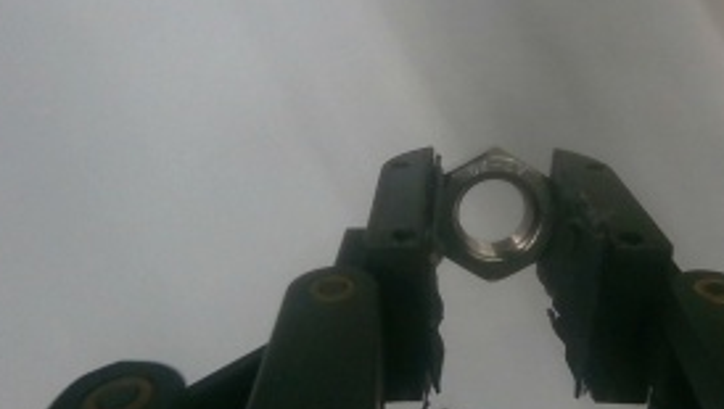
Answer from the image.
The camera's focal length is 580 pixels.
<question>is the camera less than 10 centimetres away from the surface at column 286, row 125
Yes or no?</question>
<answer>No</answer>
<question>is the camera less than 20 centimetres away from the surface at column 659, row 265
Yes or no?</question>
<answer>Yes</answer>
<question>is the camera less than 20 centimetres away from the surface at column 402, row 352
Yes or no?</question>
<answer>Yes</answer>
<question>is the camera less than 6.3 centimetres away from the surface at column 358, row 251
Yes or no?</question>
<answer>No</answer>
